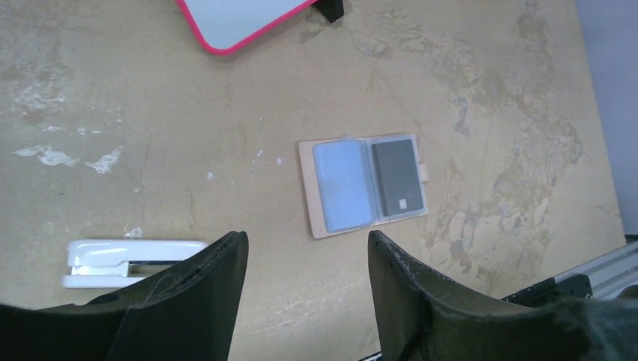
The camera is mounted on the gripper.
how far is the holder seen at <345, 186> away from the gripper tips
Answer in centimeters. 21.3
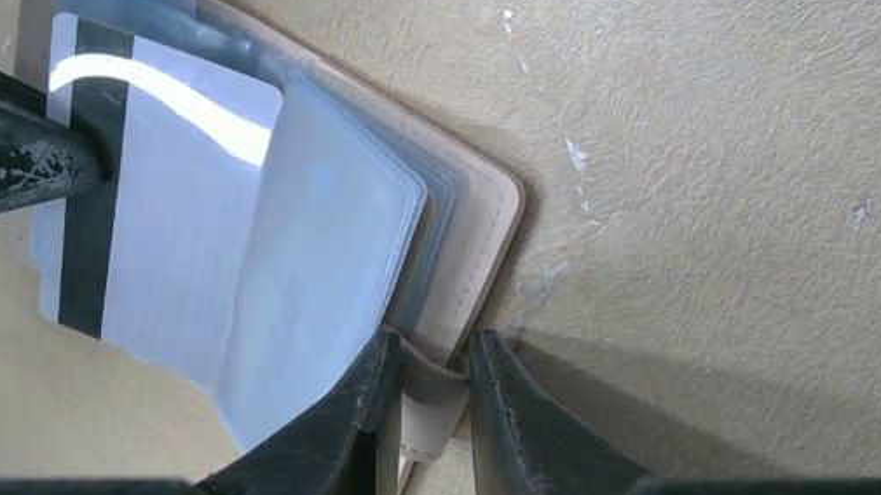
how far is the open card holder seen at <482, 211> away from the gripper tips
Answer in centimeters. 2.8
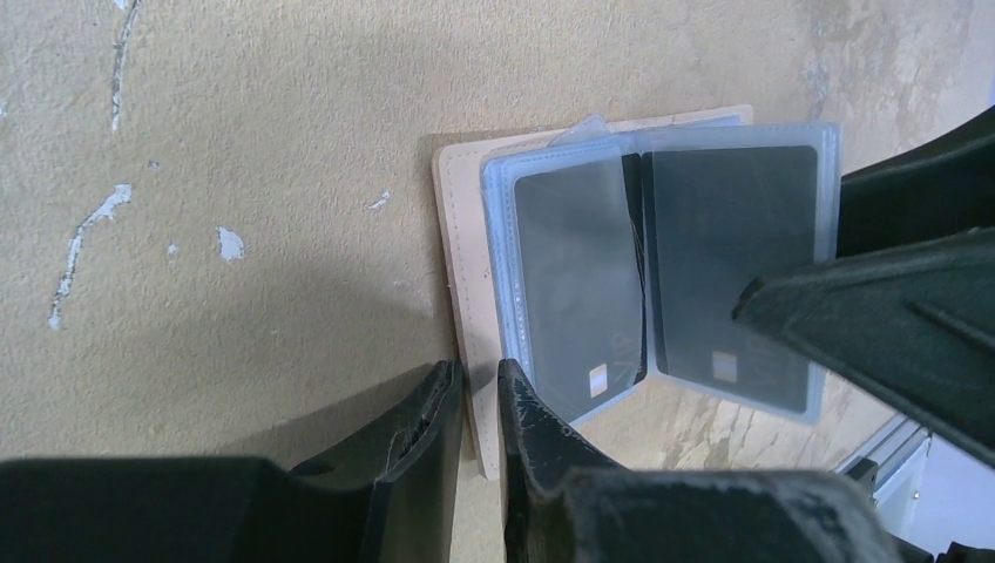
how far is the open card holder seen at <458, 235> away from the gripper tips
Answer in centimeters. 4.0
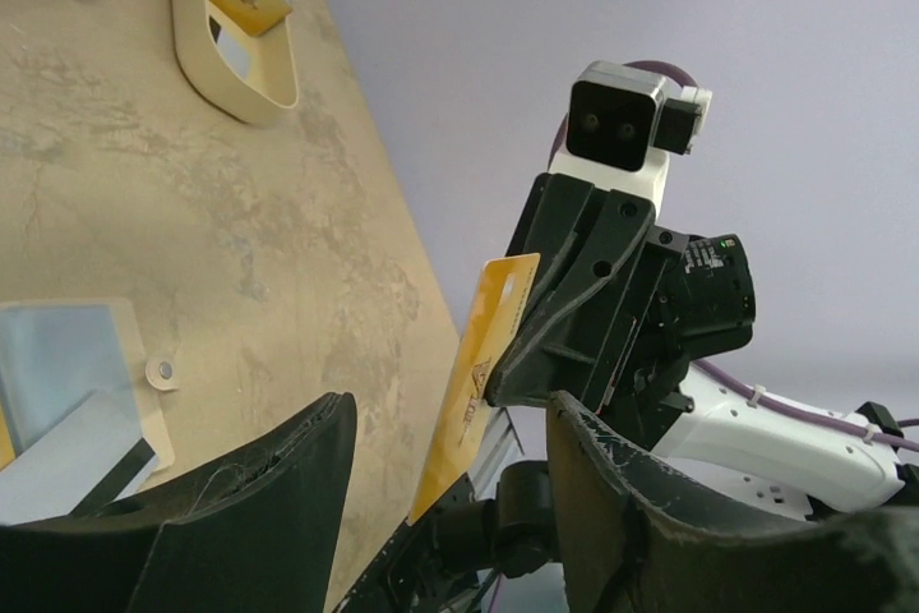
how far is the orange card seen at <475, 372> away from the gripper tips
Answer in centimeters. 3.1
